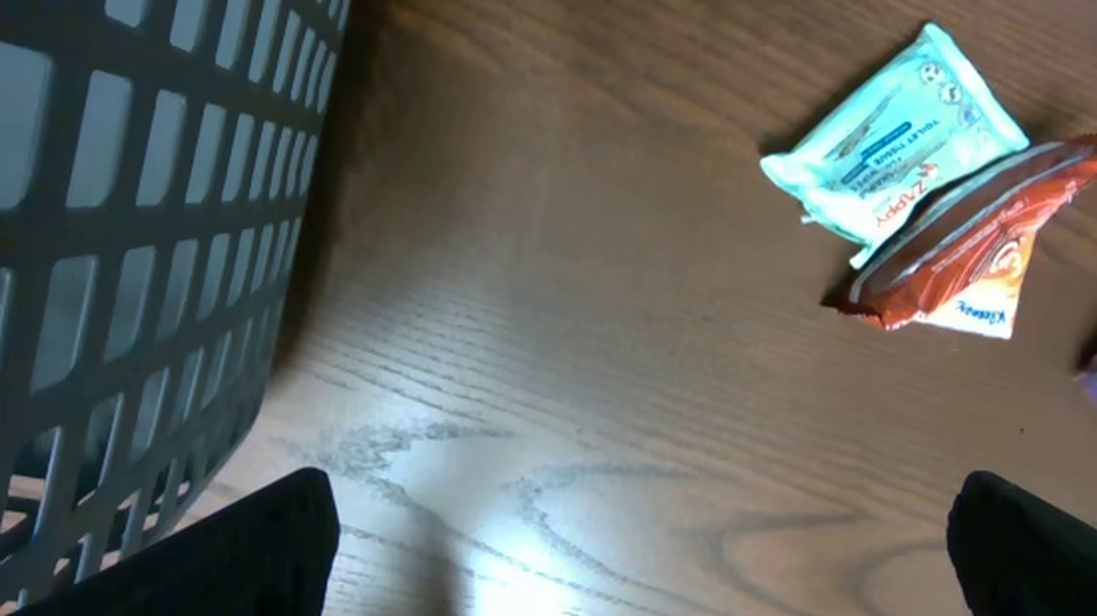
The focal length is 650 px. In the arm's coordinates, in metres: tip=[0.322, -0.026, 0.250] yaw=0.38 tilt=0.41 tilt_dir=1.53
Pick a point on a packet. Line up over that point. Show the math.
Packet: at (920, 128)
Where the gripper would land: (551, 299)
Error right in the image ~ 0.189 m
Error up in the image ~ 0.094 m
Image right, in the arm's axes = (cos(yaw), sin(yaw)) = (cos(0.38), sin(0.38)) = (0.929, 0.371)
Image up, in the arm's axes = (-sin(yaw), cos(yaw)) = (-0.371, 0.929)
Move = error right * image right + error up * image up = 0.189 * (0.929, 0.371) + 0.094 * (-0.371, 0.929) = (0.141, 0.157) m
Target = tip + move = (0.322, -0.026) + (0.141, 0.157) = (0.463, 0.131) m
Distance to move = sqrt(0.141**2 + 0.157**2) = 0.211 m
Lined up before moving (within 0.02 m)? 0.211 >= 0.02, so no
